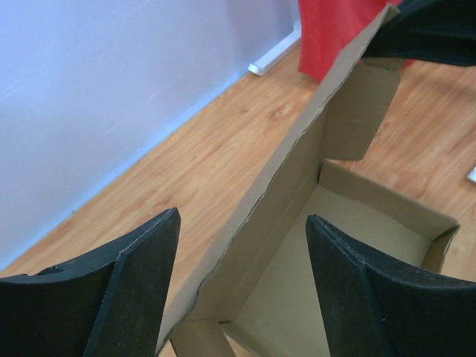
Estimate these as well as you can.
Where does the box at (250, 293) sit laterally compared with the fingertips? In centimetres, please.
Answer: right by 1.0
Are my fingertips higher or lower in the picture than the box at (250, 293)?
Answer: higher
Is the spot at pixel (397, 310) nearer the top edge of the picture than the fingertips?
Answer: no
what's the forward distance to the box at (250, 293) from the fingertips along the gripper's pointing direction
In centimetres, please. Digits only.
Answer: 6.3
